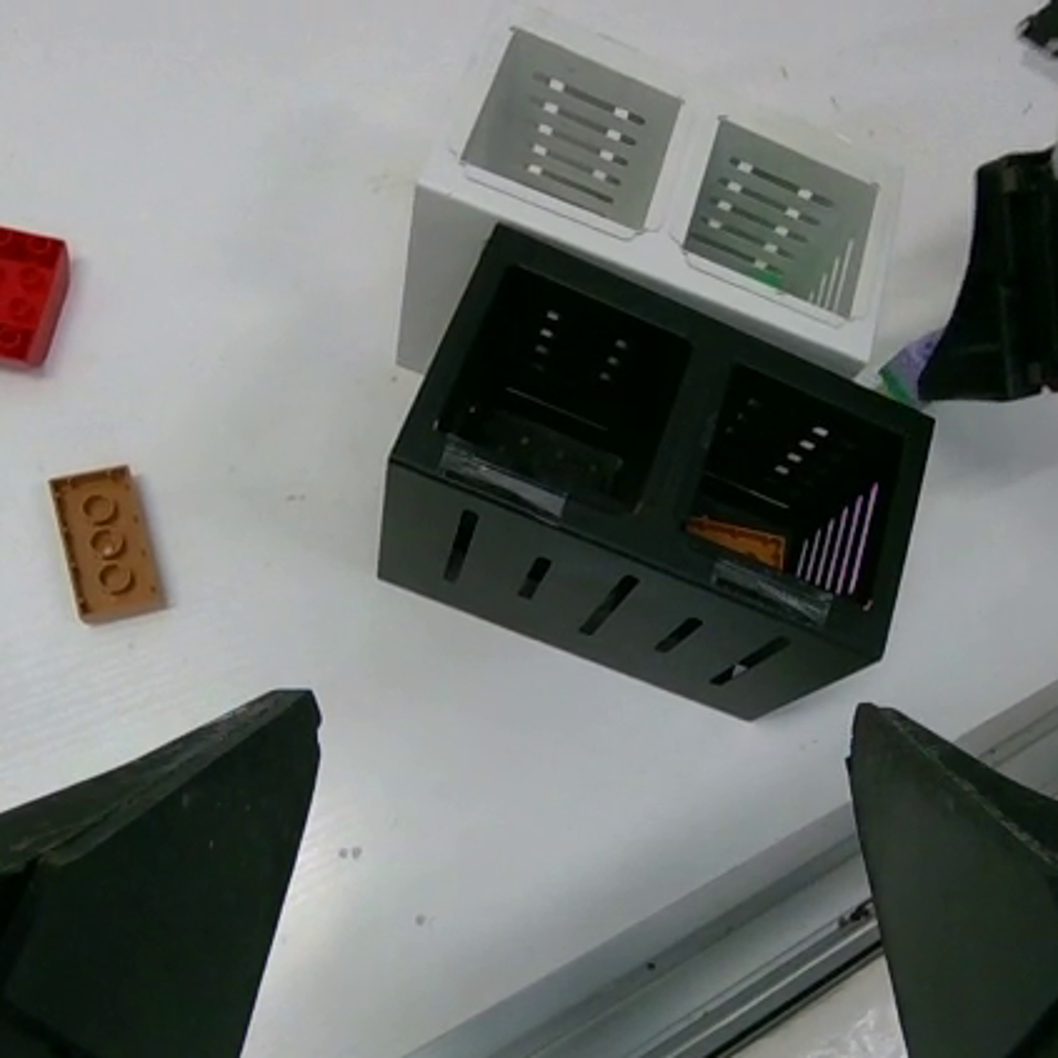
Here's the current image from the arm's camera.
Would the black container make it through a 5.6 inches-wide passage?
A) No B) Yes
A) No
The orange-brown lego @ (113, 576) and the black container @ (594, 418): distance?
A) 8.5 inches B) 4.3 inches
A) 8.5 inches
